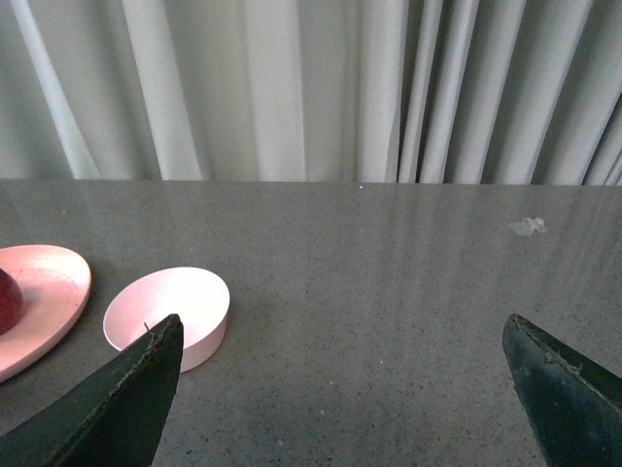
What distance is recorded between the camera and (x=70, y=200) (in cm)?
64.1

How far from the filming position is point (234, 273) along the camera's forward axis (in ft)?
1.584

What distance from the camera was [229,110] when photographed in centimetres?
66.0

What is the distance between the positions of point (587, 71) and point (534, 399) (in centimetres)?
67.9

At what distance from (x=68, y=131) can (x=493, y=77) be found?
2.304ft

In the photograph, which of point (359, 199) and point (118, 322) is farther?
point (359, 199)

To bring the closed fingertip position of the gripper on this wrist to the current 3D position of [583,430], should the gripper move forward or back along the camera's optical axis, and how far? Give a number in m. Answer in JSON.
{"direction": "back", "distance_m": 0.026}

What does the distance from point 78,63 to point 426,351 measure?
0.645 metres

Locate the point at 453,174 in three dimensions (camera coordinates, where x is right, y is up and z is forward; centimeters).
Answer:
(25.7, 11.5, 69.9)

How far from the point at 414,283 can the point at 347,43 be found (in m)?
0.384

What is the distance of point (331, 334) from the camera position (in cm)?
40.1

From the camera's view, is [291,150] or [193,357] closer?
[193,357]

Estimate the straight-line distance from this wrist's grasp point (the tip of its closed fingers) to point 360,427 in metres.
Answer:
0.258

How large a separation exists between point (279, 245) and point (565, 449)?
1.527ft

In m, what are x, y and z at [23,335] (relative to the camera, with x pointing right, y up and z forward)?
(-0.294, -0.099, 0.392)

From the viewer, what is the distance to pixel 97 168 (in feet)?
2.313

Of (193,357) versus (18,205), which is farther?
(18,205)

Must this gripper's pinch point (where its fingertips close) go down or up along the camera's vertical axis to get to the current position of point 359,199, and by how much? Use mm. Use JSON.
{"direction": "up", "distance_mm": 86}

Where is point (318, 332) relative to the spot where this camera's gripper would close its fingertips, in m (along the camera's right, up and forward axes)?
(-0.001, -0.075, 0.303)

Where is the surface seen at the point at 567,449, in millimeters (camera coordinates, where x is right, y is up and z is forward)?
(52, -43, 79)

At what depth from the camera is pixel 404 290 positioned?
0.457 m

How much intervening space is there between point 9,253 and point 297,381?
15.86 inches

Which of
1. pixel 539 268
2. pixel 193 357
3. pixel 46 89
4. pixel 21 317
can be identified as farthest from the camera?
pixel 46 89

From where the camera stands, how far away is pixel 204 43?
1.963ft

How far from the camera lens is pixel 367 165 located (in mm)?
693

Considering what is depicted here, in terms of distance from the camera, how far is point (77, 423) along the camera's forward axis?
0.207 ft

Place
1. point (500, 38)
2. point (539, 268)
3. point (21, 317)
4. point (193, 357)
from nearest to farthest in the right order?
point (193, 357) < point (21, 317) < point (539, 268) < point (500, 38)
